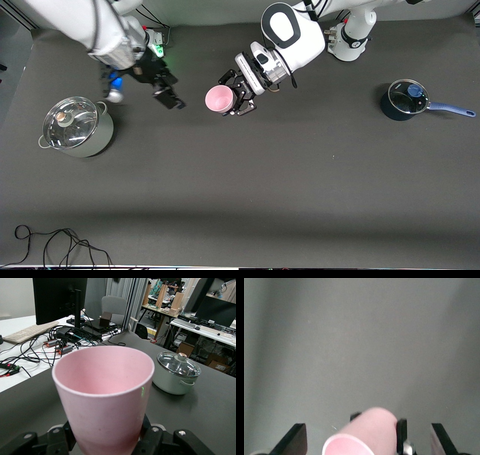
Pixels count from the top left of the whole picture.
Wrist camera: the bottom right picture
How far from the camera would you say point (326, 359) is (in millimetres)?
668

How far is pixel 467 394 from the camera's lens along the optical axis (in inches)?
24.52

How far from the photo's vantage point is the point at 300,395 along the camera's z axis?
29.56 inches

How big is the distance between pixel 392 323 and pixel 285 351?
34.2 cm

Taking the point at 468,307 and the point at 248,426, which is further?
the point at 248,426

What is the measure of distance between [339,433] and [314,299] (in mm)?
452

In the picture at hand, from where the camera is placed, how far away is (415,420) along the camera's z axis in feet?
2.281

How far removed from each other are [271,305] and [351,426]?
0.511 meters

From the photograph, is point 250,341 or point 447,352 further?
point 250,341

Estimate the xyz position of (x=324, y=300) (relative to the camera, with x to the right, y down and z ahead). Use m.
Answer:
(-0.102, -0.178, 0.594)

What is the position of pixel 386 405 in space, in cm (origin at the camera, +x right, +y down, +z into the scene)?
(7.8, 12.3, 69.5)

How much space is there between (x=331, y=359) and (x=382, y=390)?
0.180 metres

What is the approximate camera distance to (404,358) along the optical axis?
2.023ft

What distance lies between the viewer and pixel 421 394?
2.141 feet

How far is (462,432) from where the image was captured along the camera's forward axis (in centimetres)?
67.6

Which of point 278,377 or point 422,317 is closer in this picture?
point 422,317

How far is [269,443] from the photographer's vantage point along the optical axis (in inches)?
35.09

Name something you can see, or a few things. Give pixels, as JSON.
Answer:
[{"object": "pink cup", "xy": [362, 452]}]
